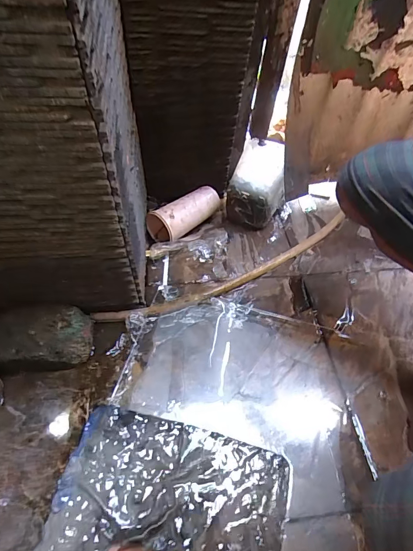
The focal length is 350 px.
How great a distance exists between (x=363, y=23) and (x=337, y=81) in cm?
9.4

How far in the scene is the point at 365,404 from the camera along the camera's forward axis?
556mm

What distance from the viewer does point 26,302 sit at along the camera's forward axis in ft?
1.837

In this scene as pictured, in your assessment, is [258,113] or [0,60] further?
[258,113]

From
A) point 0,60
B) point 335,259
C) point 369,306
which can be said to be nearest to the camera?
point 0,60

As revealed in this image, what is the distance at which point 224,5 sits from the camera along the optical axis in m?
0.511

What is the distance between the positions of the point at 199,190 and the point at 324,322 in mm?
377

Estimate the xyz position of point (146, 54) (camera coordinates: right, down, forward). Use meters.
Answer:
(-0.093, -0.341, 0.552)

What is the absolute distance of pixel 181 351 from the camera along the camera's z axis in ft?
1.953

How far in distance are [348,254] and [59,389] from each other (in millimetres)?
613

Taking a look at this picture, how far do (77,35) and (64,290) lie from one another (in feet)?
1.222

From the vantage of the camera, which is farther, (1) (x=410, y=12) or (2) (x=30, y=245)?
(1) (x=410, y=12)

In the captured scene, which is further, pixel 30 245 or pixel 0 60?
pixel 30 245

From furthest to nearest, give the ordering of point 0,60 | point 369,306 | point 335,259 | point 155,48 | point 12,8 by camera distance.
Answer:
point 335,259, point 369,306, point 155,48, point 0,60, point 12,8

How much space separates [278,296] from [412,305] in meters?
0.265

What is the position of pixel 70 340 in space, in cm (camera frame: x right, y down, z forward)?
(-21.1, 10.1, 54.1)

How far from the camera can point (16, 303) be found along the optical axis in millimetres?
556

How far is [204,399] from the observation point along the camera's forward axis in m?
0.545

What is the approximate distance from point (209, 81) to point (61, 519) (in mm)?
679

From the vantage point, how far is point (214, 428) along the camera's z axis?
20.33 inches

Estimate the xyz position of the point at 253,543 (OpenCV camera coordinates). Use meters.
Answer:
(0.059, 0.337, 0.433)

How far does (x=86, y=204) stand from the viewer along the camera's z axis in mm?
410

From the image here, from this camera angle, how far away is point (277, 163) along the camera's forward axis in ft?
2.488
